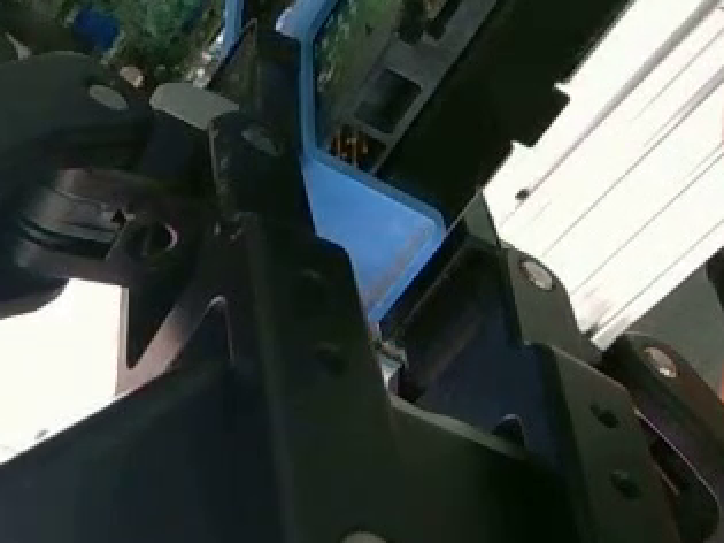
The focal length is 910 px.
Q: What's the depth of the spot at (x=302, y=199) in this frame? Give it in centimeters.
A: 10.9
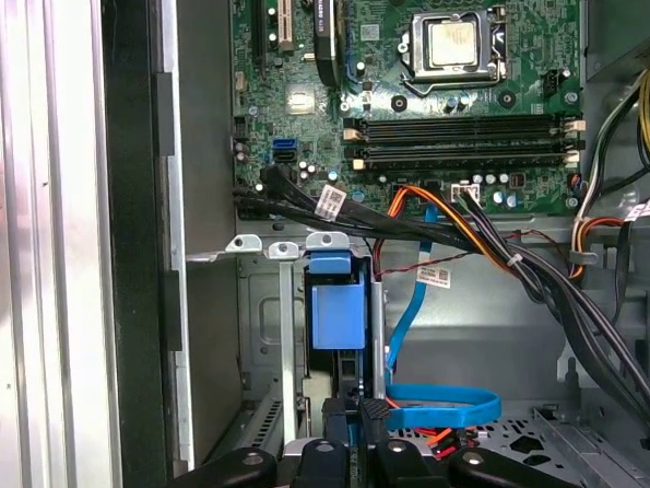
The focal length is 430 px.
Q: What's the depth of the spot at (x=420, y=329) in this frame? Give it in centimeters.
A: 33.2
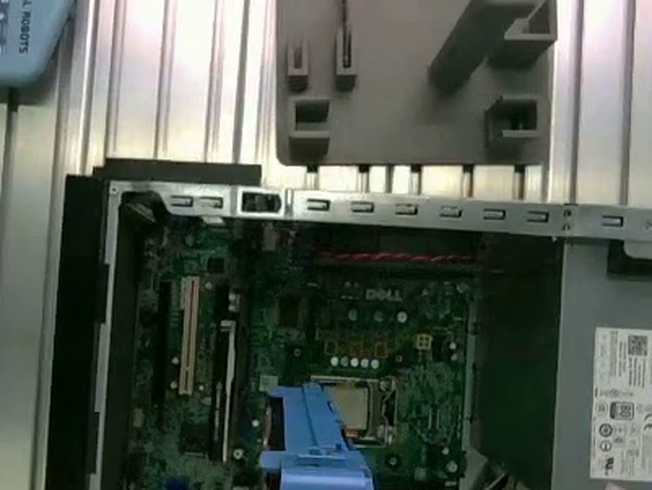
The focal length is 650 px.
Q: What's the depth of the spot at (x=166, y=437) in this frame? Give it in centimeters.
A: 46.1
